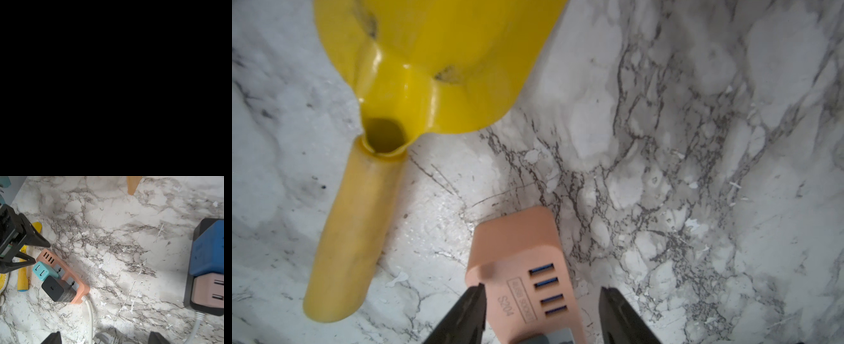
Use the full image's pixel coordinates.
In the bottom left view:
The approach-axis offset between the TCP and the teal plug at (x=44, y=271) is 15.4 cm.
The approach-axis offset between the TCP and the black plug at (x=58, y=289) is 12.2 cm.
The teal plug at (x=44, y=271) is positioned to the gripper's left.
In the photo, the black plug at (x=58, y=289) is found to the left of the gripper.
